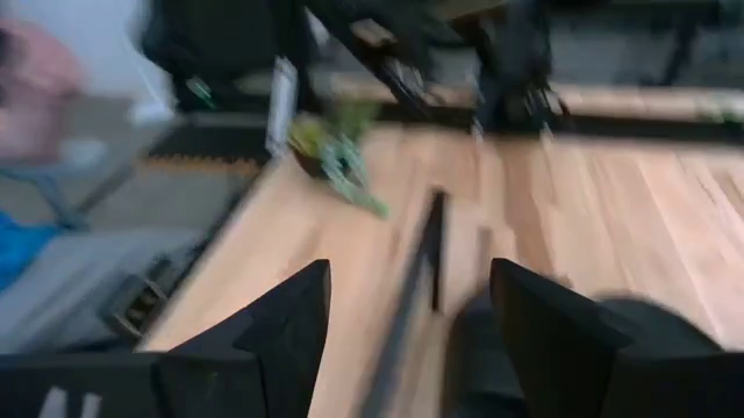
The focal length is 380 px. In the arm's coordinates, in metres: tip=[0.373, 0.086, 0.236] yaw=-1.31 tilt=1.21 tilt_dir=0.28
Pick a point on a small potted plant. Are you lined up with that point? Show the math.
Small potted plant: pixel (323, 138)
Where the gripper would land if lowered vertically: below the picture
Offset right in the picture ≈ -0.097 m
Offset up in the picture ≈ 0.380 m
Picture right, in the arm's axes = (cos(yaw), sin(yaw)) = (cos(-1.31), sin(-1.31)) = (0.258, -0.966)
Picture up, in the arm's axes = (-sin(yaw), cos(yaw)) = (0.966, 0.258)
Move = offset right × picture right + offset up × picture up = -0.097 × (0.258, -0.966) + 0.380 × (0.966, 0.258) = (0.342, 0.192) m
New position = tip + move = (0.373, 0.086) + (0.342, 0.192) = (0.715, 0.278) m
Length of the move = √(0.342² + 0.192²) = 0.392 m
Lined up (within 0.02 m)? 0.392 ≥ 0.02, so no
